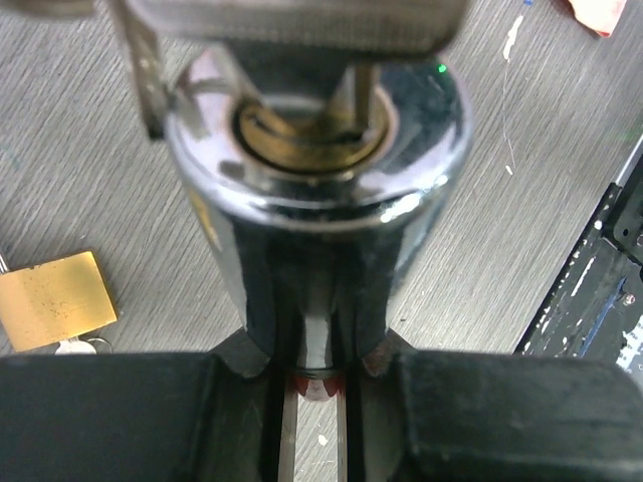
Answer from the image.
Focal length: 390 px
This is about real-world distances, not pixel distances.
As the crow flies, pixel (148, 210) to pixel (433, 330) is 20.8 centimeters.
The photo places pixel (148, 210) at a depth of 21.2 centimeters.
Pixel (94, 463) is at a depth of 2.9 centimeters.
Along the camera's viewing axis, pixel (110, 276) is 21.1 centimeters out.
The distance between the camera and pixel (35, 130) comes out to 19.0 centimeters.
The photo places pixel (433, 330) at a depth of 28.8 centimeters.
